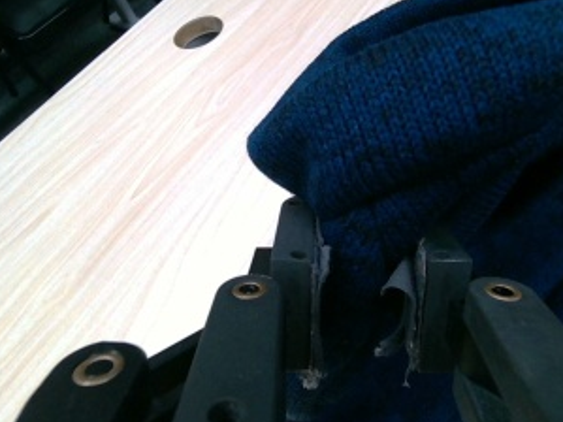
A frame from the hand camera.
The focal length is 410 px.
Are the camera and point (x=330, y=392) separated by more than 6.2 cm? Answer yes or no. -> Yes.
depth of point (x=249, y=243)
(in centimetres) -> About 25.3 cm.
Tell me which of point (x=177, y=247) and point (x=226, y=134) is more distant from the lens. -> Point (x=226, y=134).
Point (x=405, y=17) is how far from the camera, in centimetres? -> About 10.6 cm.
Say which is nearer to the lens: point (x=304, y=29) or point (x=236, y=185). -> Point (x=236, y=185).
